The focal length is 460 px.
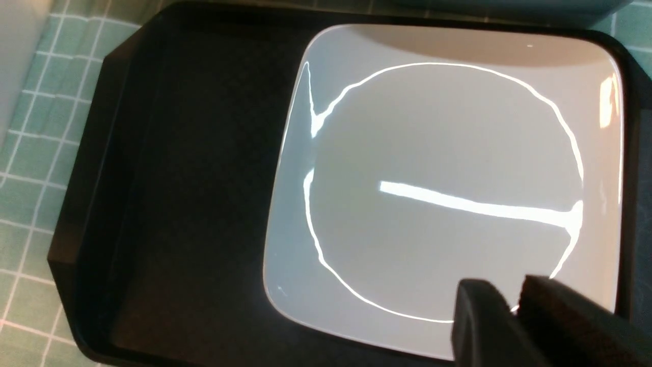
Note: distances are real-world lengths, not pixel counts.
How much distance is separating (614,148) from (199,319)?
0.33 m

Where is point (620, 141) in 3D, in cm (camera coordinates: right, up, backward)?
(20.5, 3.6, -33.4)

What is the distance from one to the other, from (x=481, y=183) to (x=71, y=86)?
1.191ft

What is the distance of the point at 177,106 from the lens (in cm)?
39.4

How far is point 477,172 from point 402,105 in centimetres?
7.8

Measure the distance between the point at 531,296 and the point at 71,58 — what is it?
0.45 metres

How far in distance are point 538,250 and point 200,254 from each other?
0.25m

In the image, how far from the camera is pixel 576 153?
1.112ft

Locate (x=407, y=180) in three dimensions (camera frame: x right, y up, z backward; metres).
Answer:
(0.055, 0.009, -0.351)

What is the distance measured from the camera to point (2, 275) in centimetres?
38.1

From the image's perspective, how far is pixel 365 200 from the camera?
351 millimetres

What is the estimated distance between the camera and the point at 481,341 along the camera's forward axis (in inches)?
3.34

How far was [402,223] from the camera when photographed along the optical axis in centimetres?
34.4

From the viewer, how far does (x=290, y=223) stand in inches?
13.45

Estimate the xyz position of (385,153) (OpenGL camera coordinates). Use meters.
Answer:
(0.039, 0.030, -0.358)

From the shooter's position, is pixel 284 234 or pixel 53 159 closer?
pixel 284 234

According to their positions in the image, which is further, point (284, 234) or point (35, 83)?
point (35, 83)

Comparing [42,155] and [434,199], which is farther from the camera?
[42,155]

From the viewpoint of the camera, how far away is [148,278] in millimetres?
362

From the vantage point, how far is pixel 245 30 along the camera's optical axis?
40.4 centimetres

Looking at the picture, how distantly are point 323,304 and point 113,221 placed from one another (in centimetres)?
18.3
